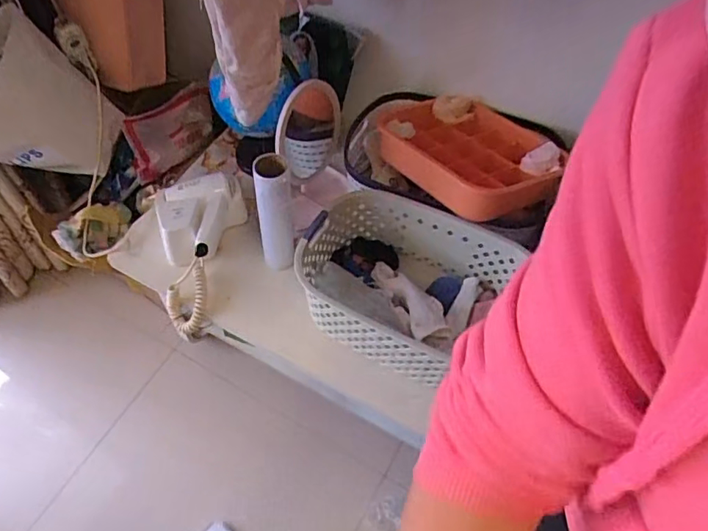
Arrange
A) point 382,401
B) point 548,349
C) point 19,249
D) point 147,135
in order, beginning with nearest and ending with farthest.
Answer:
point 548,349
point 382,401
point 147,135
point 19,249

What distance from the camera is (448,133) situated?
1.047 meters

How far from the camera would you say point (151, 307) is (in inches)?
54.63

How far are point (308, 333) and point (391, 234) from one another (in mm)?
246

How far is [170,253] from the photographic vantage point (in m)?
0.997

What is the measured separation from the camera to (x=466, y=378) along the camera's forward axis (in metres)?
0.319

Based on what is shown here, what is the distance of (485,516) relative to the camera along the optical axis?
33.8 centimetres

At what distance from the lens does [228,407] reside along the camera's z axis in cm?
135.6

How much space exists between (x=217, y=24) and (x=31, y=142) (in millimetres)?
598

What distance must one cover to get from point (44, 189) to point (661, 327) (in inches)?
62.03

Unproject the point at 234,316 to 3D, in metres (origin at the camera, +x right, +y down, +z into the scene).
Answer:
(-0.224, 0.096, 0.994)

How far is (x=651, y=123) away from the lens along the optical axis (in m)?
0.194

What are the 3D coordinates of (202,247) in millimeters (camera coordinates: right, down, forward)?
(-280, -34, 975)

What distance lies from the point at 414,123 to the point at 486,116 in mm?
132

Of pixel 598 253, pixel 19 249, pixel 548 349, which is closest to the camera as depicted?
pixel 598 253

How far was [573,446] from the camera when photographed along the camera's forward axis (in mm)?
275

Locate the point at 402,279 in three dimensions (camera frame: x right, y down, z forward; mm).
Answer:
(85, 26, 1008)

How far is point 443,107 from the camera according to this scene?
1.104 m

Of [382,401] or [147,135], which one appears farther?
[147,135]

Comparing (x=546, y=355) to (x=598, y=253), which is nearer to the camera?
(x=598, y=253)

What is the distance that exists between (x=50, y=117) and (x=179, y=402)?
744 millimetres

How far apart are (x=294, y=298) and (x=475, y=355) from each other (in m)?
0.769

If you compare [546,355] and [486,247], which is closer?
[546,355]
